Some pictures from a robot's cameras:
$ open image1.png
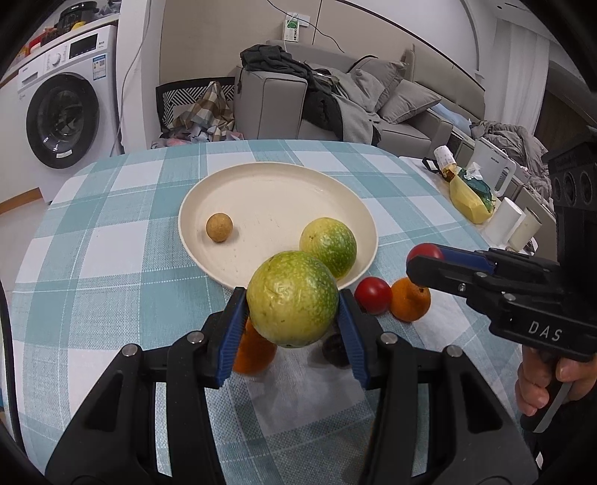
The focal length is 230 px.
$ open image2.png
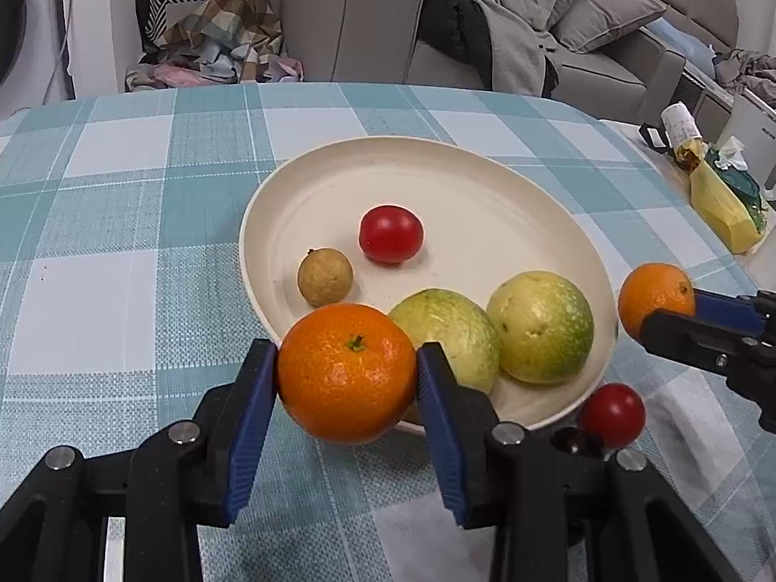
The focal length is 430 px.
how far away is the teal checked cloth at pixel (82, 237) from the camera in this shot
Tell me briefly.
Roughly 0.236 m.
